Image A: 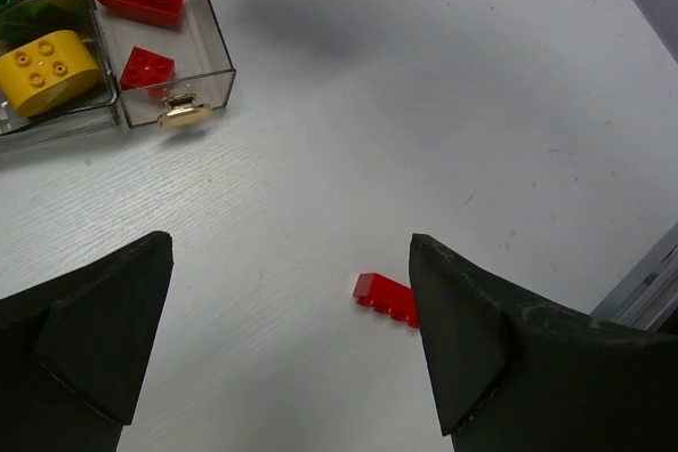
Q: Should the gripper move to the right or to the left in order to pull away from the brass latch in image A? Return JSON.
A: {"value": "right"}
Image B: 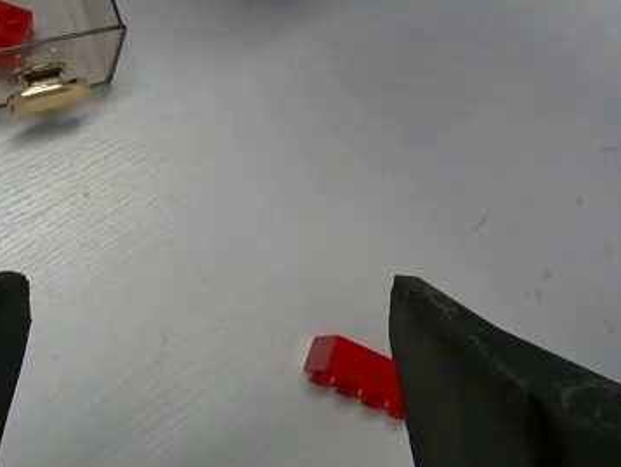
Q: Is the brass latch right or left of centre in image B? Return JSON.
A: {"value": "left"}
